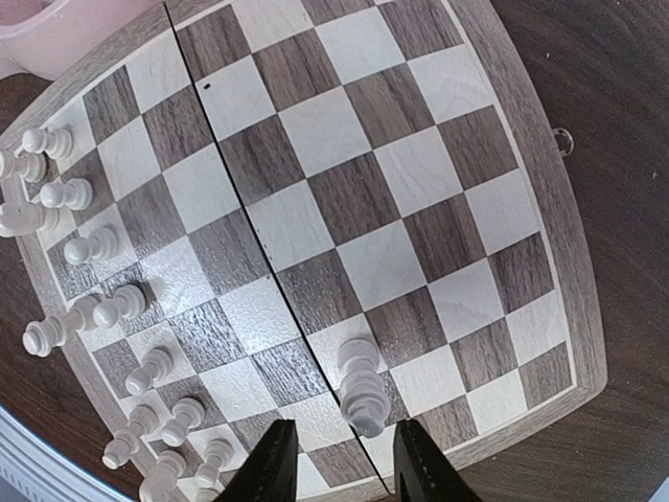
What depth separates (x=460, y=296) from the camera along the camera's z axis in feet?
0.49

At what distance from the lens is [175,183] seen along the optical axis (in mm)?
143

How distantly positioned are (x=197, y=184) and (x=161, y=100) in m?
0.04

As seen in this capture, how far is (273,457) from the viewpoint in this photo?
0.07 metres

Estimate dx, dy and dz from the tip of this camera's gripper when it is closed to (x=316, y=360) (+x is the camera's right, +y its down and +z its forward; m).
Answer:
(-0.012, -0.004, 0.062)

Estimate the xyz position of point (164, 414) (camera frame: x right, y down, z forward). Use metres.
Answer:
(-0.094, 0.090, 0.161)

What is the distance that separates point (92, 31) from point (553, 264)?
26.0 centimetres

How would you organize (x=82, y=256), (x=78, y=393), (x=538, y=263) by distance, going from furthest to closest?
1. (x=78, y=393)
2. (x=538, y=263)
3. (x=82, y=256)

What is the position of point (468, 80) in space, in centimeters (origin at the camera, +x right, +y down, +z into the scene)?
(5.7, -7.3, 13.7)

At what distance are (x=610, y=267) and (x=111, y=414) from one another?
12.28 inches

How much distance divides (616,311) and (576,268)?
7.3cm

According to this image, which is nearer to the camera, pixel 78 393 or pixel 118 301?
pixel 118 301

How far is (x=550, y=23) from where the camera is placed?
153 mm

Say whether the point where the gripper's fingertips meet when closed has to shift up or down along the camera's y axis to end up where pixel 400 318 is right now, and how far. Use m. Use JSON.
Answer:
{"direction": "up", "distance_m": 0.024}

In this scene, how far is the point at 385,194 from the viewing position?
0.14 metres

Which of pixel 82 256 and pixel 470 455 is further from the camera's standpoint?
pixel 470 455

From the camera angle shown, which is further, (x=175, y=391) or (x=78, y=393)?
(x=78, y=393)

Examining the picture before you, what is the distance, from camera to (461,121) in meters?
0.14

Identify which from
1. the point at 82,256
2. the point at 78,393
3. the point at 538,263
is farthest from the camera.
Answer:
the point at 78,393

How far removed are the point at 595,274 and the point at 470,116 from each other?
0.12 meters

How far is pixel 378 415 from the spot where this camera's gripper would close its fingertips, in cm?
1.6

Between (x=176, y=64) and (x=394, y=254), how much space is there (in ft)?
0.43

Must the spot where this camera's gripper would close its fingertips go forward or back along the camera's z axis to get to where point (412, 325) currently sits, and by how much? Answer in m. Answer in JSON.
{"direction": "forward", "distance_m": 0.059}

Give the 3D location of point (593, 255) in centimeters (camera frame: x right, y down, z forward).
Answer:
(14.9, 0.5, 17.2)

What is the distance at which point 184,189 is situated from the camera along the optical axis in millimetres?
143

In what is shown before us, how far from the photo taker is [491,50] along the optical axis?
0.441 feet

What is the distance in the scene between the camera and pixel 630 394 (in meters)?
0.19
